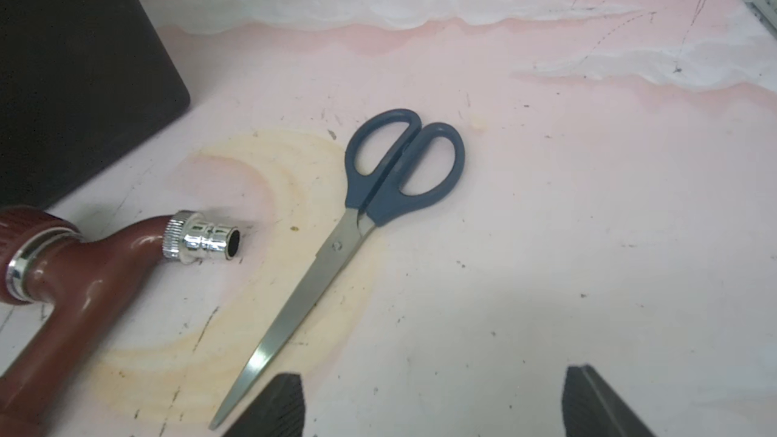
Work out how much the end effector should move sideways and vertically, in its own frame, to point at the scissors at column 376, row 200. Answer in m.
Go 0.029 metres left and 0.025 metres down.

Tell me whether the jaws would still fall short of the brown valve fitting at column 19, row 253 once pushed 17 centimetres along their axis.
Nope.

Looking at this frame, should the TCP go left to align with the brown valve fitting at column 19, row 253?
Yep.

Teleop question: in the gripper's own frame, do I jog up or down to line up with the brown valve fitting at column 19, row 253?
It's down in the gripper's frame.

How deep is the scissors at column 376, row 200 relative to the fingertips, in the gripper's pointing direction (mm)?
Roughly 117 millimetres ahead of the tips.

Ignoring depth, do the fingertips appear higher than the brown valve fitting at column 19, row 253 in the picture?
Nope.

